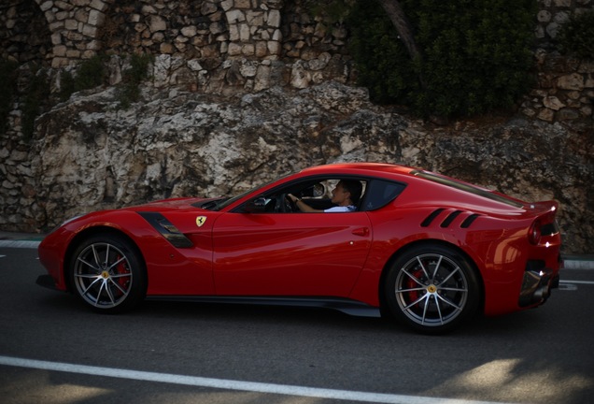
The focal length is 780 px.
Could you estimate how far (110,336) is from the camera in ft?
20.0

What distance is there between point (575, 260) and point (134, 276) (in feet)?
19.4

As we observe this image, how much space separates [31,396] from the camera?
4.73 m

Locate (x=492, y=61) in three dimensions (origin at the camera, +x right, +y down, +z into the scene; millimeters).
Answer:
(3005, -2158, 11930)

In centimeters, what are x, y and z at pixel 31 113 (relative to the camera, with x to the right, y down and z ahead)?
(-531, -176, 1553)

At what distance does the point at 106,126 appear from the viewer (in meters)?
13.9

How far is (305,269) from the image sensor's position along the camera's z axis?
6223 millimetres

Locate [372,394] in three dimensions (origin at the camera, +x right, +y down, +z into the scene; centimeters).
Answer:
(46, 116, 471)

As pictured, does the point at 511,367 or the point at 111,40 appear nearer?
the point at 511,367

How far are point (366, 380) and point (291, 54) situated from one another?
33.4 feet

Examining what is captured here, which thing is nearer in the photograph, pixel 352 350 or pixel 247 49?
pixel 352 350

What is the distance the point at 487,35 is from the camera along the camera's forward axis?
39.2 feet

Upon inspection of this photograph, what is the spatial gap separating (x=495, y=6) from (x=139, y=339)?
8382 millimetres

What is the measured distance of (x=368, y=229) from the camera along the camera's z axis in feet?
20.2

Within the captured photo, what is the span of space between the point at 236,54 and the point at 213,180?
2943 millimetres

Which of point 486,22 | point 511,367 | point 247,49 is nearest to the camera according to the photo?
point 511,367

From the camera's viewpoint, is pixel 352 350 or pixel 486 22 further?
pixel 486 22

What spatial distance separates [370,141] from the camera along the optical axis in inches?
495

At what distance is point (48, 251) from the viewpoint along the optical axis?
274 inches

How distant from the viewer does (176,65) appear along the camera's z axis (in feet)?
48.3

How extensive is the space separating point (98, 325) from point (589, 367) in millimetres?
3801

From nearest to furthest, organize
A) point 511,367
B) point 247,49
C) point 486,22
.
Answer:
point 511,367
point 486,22
point 247,49

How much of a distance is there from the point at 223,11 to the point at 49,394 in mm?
10946
